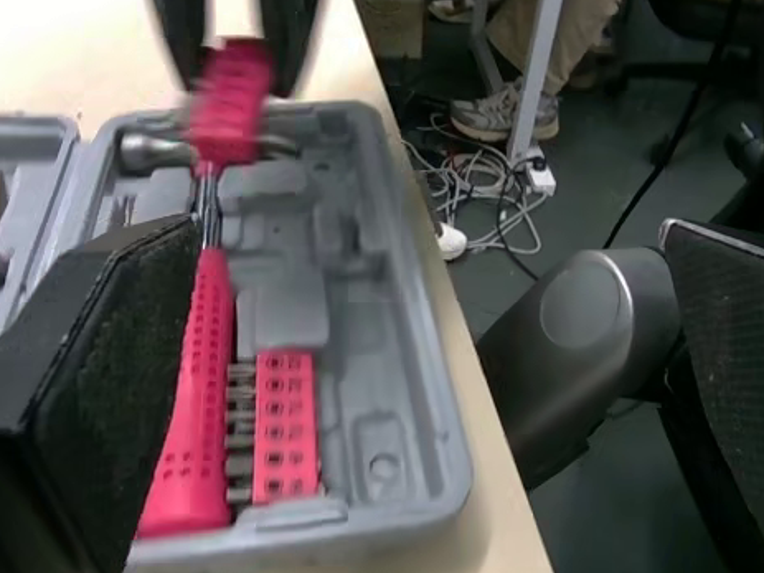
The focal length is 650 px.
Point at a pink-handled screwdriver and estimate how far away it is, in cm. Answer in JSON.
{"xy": [187, 497], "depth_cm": 16.2}
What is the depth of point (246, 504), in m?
0.167
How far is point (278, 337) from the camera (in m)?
0.206
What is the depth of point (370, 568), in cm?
16.8
